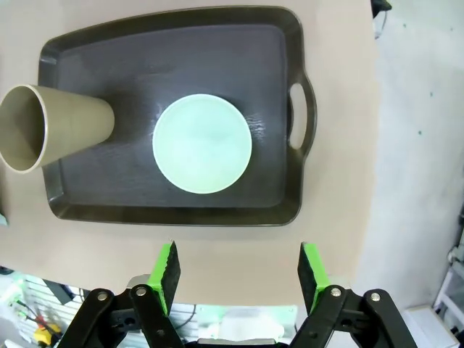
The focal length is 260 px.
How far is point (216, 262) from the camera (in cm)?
39.3
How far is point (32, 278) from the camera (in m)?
0.60
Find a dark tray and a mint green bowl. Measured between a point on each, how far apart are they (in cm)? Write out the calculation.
Dark tray: at (239, 54), depth ≈ 31.6 cm
Mint green bowl: at (201, 135), depth ≈ 30.5 cm
Offset across the image ≈ 12.0 cm
Depth offset = 31.6 − 30.5 = 1.1 cm
Straight-line distance = √(offset across the image² + depth offset²) = √(12.0² + 1.1²) = 12.1 cm
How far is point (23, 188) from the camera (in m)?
0.38
